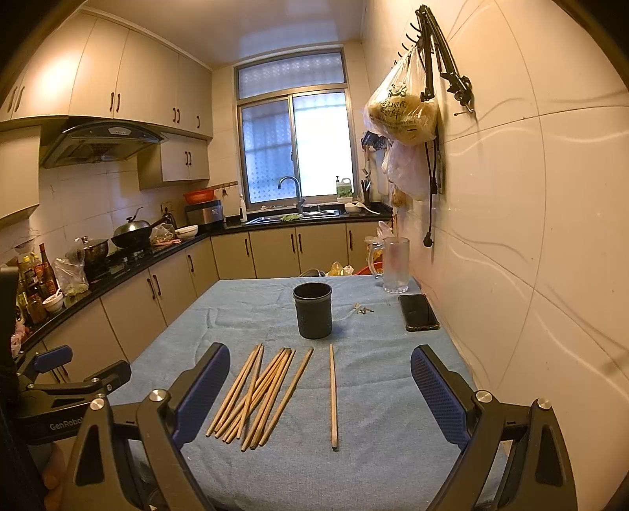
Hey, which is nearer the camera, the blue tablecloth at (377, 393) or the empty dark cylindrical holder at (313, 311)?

blue tablecloth

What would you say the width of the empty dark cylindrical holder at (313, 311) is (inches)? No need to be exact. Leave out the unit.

3

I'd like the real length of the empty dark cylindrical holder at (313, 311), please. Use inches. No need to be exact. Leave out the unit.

5

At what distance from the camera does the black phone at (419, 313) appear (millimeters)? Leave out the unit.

548

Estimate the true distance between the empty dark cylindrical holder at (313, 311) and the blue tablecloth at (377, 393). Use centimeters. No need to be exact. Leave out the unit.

21

